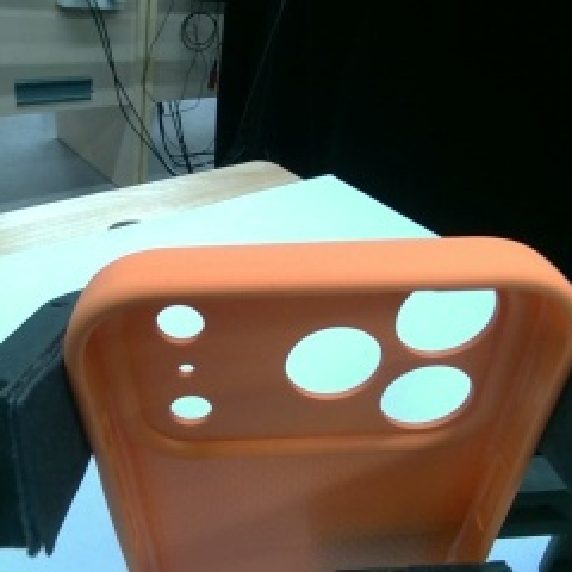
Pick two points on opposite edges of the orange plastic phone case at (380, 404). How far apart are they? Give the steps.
True size ≈ 7.4 cm
Endpoints: (84, 415), (553, 398)
Apparent size = √((553 - 84)² + (415 - 398)²) = 469 px
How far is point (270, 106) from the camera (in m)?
1.489
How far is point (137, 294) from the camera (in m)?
0.070
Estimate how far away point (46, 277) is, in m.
0.366
